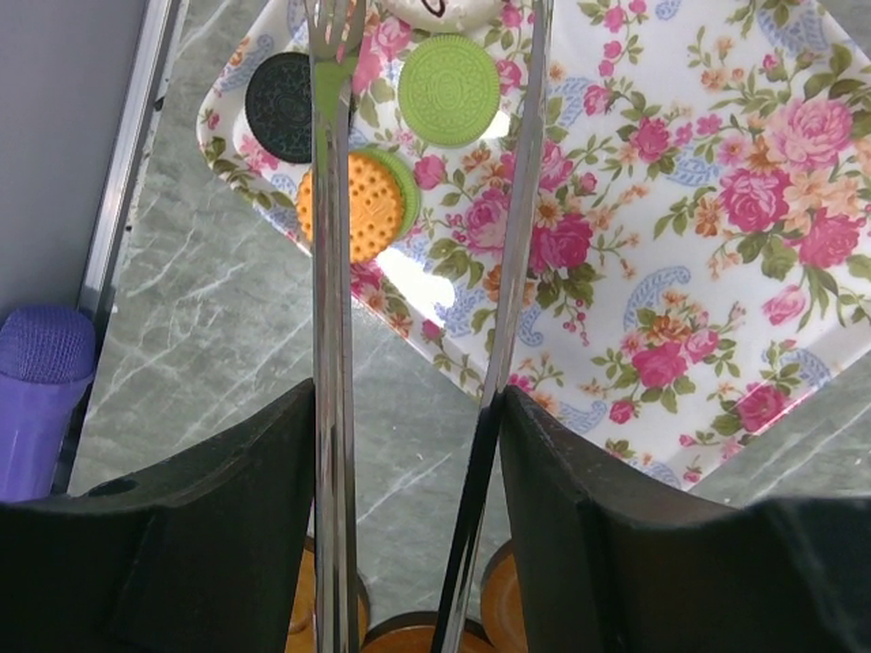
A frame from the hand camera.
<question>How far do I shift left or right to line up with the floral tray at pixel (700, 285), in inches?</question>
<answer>Right: 5.2 in</answer>
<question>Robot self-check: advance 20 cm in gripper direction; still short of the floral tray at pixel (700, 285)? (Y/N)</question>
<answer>N</answer>
